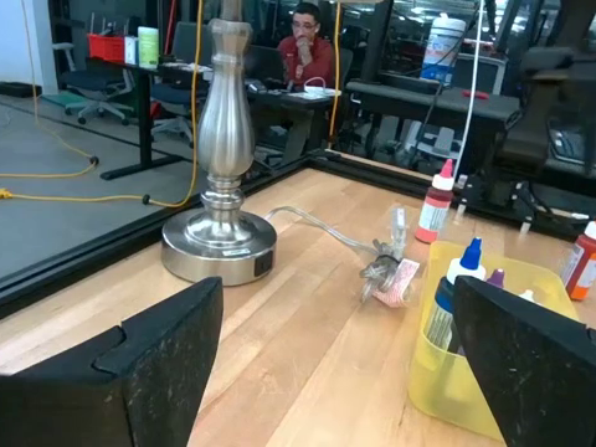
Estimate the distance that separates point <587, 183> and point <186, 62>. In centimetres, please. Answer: 182.9
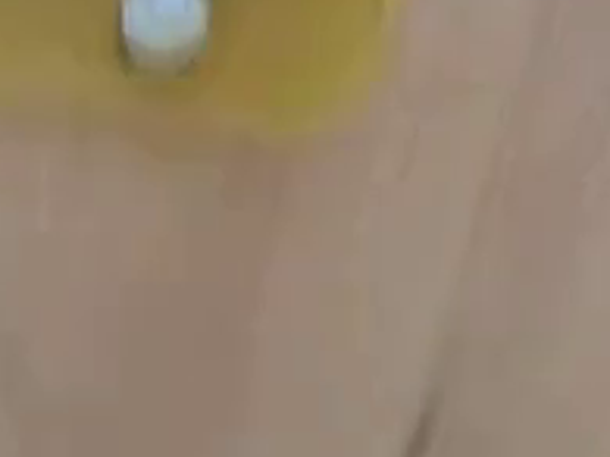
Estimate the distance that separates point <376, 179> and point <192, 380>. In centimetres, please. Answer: 6.5
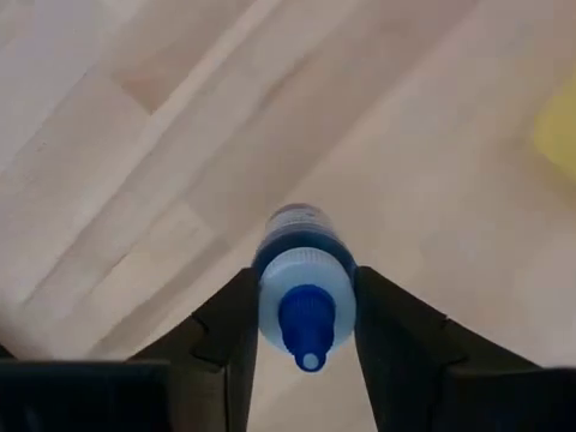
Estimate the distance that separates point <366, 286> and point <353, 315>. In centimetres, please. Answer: 1.0
